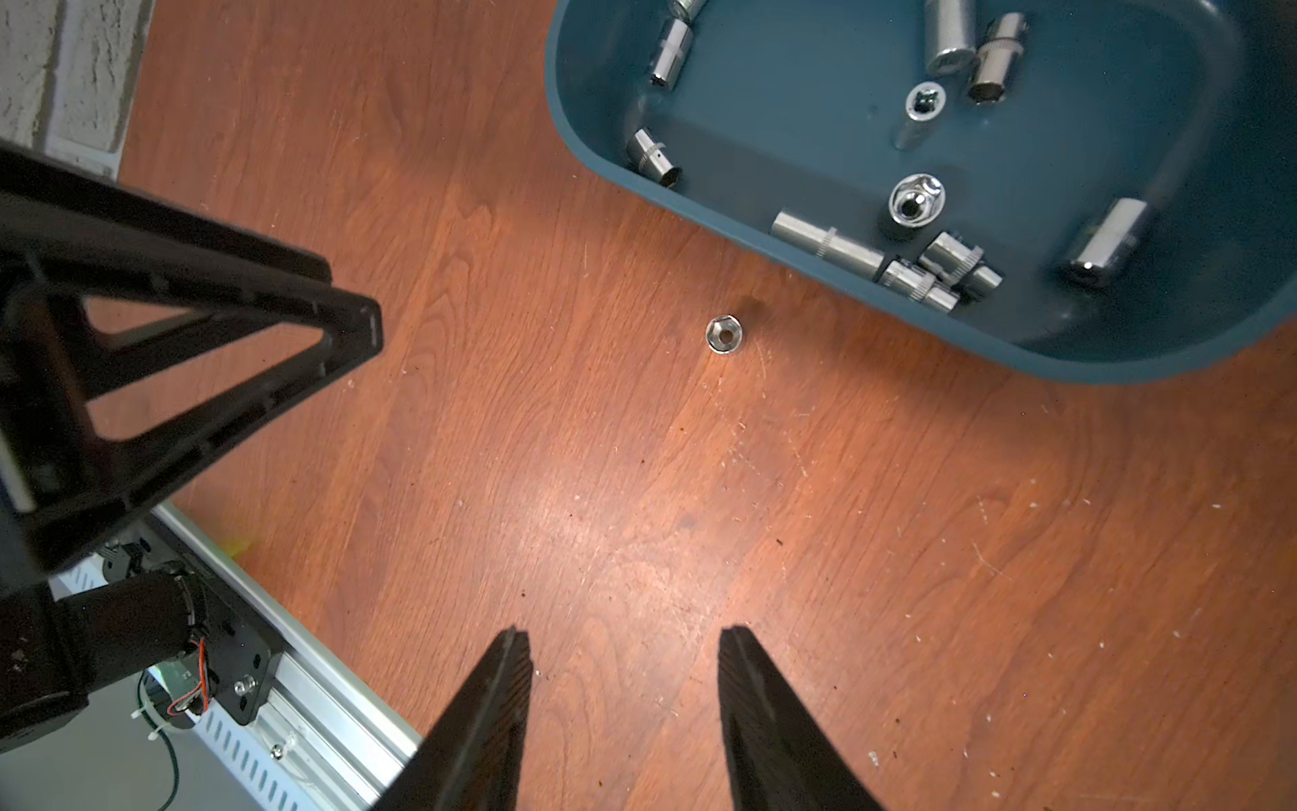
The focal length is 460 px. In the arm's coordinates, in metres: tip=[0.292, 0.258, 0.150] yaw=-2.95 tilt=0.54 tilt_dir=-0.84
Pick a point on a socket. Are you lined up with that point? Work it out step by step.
Socket: at (724, 333)
Going straight down, the gripper lands at: (716, 508)
Error right in the picture ≈ 0.004 m
Error up in the picture ≈ 0.082 m
Picture right, in the arm's axes = (cos(yaw), sin(yaw)) = (cos(-2.95), sin(-2.95)) = (-0.982, -0.190)
Picture up, in the arm's axes = (-sin(yaw), cos(yaw)) = (0.190, -0.982)
Move = error right × picture right + error up × picture up = 0.004 × (-0.982, -0.190) + 0.082 × (0.190, -0.982) = (0.012, -0.081) m
New position = tip + move = (0.292, 0.258) + (0.012, -0.081) = (0.304, 0.177) m
Length of the move = √(0.012² + (-0.081)²) = 0.082 m
Lined up (within 0.02 m)? 0.082 ≥ 0.02, so no
